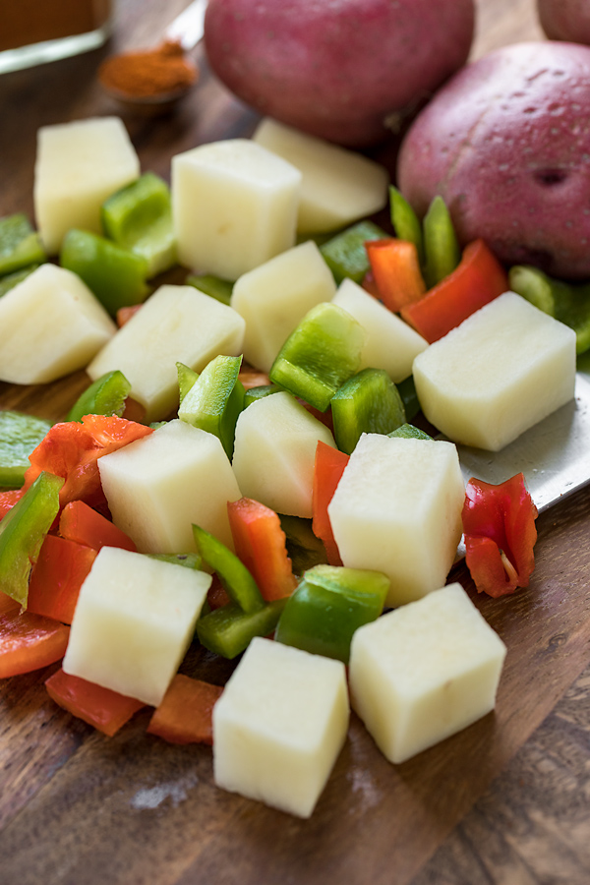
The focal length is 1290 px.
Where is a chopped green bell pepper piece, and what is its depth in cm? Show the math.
Position in the image: (331, 609)
Opposite edges: (277, 641), (383, 574)
Size in pixels = √((383 - 277)² + (641 - 574)²) = 125 px
Actual size ≈ 1.9 cm
Distance = focal length × actual size / size in pixels = 1290 × 1.9 / 125 = 19.6 cm
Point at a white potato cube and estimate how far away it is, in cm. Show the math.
Position in the image: (280, 727)
Opposite edges: (266, 803), (294, 648)
Size in pixels = √((294 - 266)² + (803 - 648)²) = 158 px
Actual size ≈ 2.2 cm
Distance = focal length × actual size / size in pixels = 1290 × 2.2 / 158 = 18.0 cm
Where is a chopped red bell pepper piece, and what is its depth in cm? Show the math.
Position in the image: (82, 454)
Opposite edges: (23, 490), (133, 421)
Size in pixels = √((133 - 23)² + (490 - 421)²) = 130 px
Actual size ≈ 2.2 cm
Distance = focal length × actual size / size in pixels = 1290 × 2.2 / 130 = 21.8 cm
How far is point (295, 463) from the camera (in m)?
0.214
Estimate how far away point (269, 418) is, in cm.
21.6
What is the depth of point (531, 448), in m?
0.228
